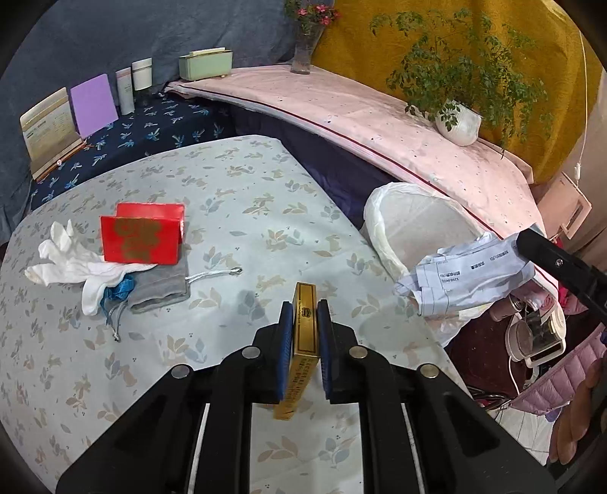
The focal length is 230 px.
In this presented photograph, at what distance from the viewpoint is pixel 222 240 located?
25.8 centimetres

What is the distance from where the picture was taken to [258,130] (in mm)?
722

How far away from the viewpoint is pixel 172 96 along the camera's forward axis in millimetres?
685

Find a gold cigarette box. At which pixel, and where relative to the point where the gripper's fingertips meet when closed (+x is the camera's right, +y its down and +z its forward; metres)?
[302,342], offset (-0.001, 0.008, -0.033)

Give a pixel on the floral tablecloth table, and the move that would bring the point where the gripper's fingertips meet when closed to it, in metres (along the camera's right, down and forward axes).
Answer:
(247, 198), offset (-0.078, -0.101, 0.178)

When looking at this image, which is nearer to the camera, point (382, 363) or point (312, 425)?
point (382, 363)

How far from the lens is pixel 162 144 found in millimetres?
532

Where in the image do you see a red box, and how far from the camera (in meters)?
[142,238], 0.194 meters

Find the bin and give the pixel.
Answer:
(383, 213)

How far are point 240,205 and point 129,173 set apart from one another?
0.245m

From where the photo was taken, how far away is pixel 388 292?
0.243 m

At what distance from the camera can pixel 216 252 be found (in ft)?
0.811

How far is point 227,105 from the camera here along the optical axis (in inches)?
25.56

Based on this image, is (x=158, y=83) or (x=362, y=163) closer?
(x=362, y=163)

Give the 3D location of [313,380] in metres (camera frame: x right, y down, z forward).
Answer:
(0.008, 0.117, 0.181)

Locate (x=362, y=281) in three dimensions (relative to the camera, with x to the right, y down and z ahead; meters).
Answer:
(0.064, 0.038, 0.249)

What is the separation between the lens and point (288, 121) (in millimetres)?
479

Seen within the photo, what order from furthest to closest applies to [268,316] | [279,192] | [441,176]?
[441,176]
[279,192]
[268,316]

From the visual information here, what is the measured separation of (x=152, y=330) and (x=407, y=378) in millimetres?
217

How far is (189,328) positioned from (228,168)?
256 millimetres

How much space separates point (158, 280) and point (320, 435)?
0.211 metres
